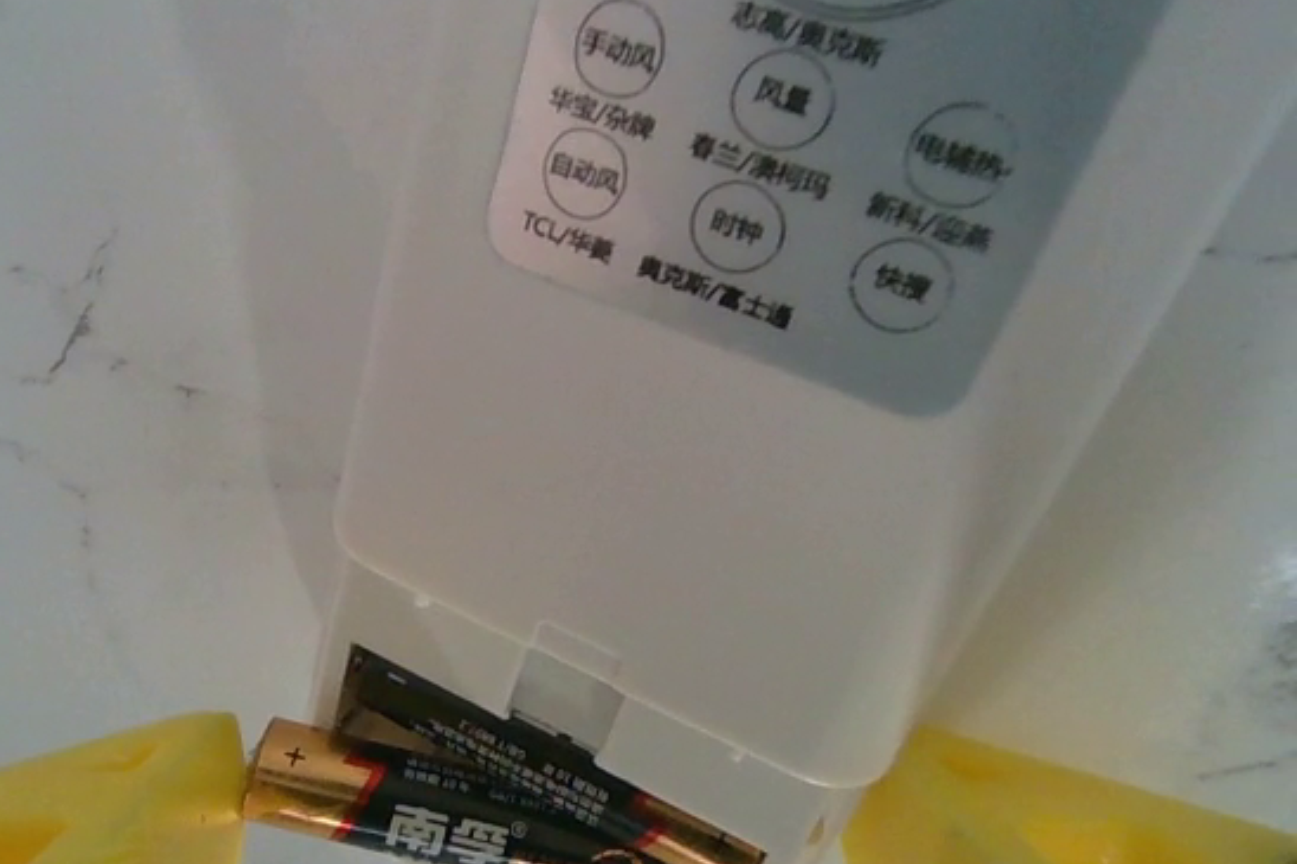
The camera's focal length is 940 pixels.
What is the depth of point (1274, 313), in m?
0.068
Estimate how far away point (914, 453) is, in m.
0.064
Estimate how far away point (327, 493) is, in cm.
10.6
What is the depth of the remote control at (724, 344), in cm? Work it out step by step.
Physical span ≈ 5.2 cm
Edges: (384, 276), (1099, 420)
Span in pixels = √((1099 - 384)² + (420 - 276)²) = 729 px
Depth = focal length · physical span / span in pixels = 940 · 5.2 / 729 = 6.7 cm
